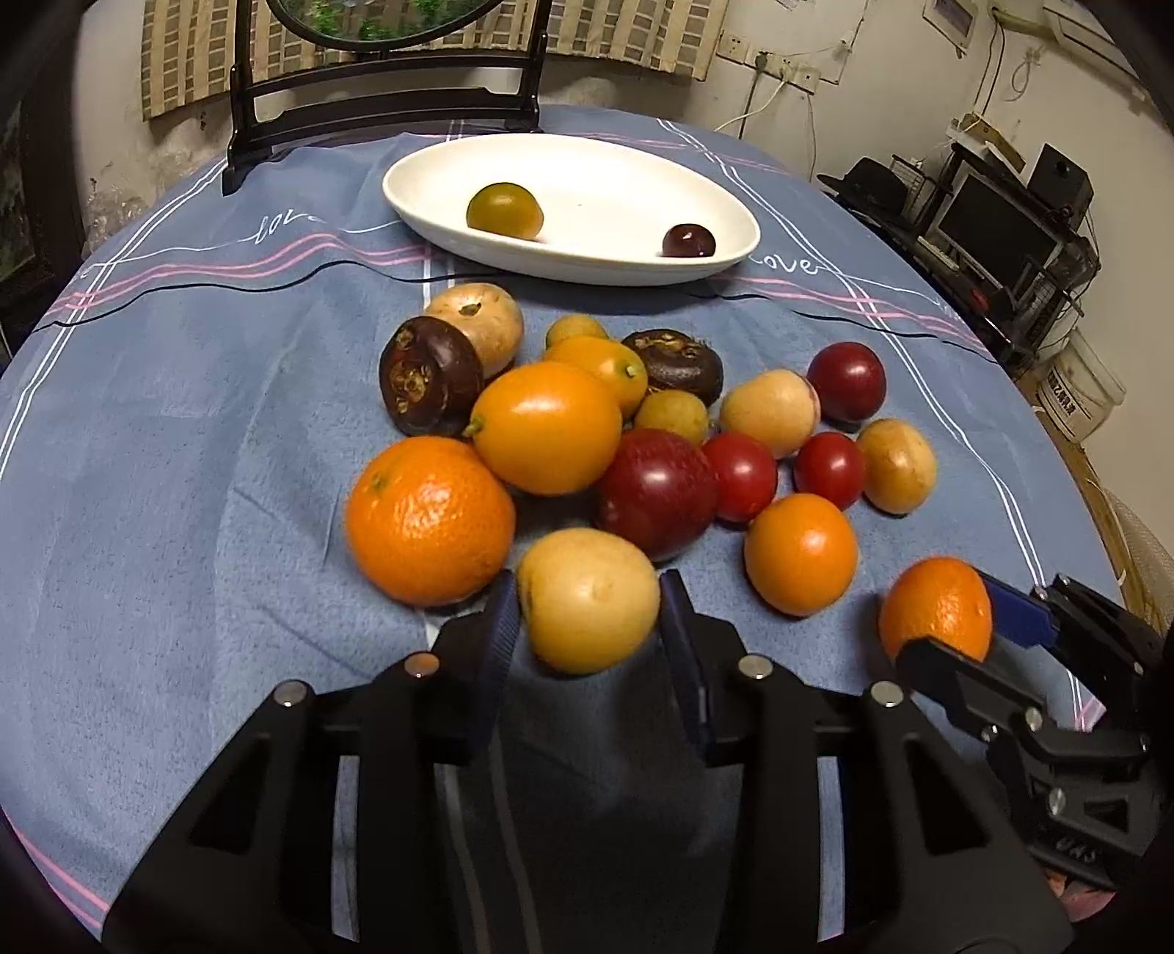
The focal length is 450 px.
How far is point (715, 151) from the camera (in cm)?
47.5
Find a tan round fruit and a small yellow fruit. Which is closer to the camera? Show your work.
Tan round fruit: at (588, 594), depth ≈ 10.0 cm
Small yellow fruit: at (569, 323), depth ≈ 17.9 cm
Depths: 10.0 < 17.9
Closer: tan round fruit
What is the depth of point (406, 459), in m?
0.106
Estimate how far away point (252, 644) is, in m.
0.092
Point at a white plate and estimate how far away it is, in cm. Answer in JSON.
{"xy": [609, 200], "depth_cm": 30.6}
